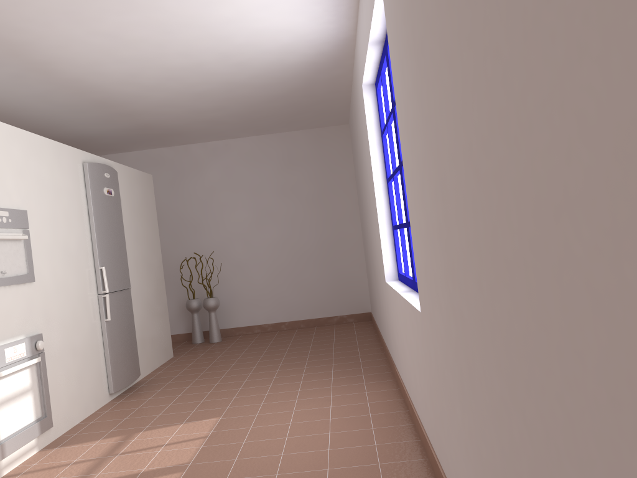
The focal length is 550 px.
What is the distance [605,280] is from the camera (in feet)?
2.09

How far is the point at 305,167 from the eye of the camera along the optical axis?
276 inches

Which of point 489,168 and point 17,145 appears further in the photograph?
point 17,145

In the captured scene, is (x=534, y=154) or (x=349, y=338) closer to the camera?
(x=534, y=154)

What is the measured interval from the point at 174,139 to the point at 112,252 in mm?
2471

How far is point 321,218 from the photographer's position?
23.0ft

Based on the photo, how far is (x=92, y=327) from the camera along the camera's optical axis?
13.8ft

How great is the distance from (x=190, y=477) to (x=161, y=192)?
4.97 metres

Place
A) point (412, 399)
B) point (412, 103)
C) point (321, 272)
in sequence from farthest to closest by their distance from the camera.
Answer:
point (321, 272)
point (412, 399)
point (412, 103)

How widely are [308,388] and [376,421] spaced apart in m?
0.99

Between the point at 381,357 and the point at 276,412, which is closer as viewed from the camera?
the point at 276,412

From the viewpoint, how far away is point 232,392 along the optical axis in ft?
13.7

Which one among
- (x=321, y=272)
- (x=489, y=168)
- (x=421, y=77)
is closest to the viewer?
(x=489, y=168)

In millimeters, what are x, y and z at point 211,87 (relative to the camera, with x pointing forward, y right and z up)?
(4795, -933, 1317)

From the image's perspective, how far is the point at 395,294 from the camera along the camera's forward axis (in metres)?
3.30

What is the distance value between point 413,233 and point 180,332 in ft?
17.9

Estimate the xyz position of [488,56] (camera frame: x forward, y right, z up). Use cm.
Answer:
(97, 30, 32)

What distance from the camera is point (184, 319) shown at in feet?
23.2

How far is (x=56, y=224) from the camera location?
3.85 meters

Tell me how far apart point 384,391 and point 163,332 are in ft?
9.62

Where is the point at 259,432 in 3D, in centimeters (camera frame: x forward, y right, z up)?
(318, -34, -112)

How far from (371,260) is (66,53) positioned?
3283 millimetres

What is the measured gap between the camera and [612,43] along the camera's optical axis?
0.56 metres
